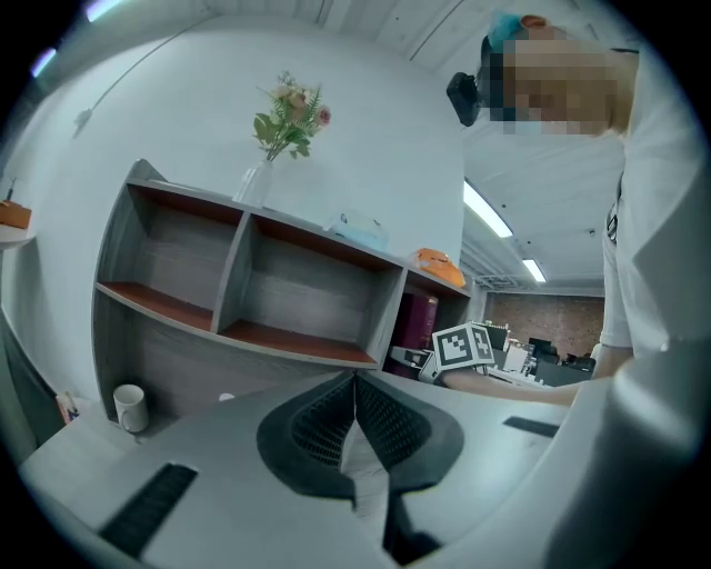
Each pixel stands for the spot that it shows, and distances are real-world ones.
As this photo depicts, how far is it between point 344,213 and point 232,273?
234 mm

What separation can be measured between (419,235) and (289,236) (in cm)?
41.2

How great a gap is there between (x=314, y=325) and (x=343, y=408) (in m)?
0.328

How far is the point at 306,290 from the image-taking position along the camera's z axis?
1.301ft

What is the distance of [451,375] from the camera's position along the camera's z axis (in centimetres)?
22.7

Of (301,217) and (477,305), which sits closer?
(301,217)

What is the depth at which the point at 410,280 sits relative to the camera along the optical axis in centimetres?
43.8

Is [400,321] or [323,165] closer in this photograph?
[400,321]

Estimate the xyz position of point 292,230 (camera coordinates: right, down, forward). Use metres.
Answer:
(-0.116, -0.100, 0.289)

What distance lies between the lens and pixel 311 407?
0.218ft

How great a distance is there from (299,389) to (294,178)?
47.5cm

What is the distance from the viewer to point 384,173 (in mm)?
485

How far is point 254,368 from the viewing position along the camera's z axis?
0.350 meters

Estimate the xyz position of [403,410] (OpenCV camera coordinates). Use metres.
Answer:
(0.022, 0.058, 0.065)

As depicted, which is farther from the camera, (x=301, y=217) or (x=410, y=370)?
(x=301, y=217)

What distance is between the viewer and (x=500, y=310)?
399.9 centimetres

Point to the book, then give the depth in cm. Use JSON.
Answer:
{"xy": [420, 321], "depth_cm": 33.3}

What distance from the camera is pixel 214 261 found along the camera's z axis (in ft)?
1.029
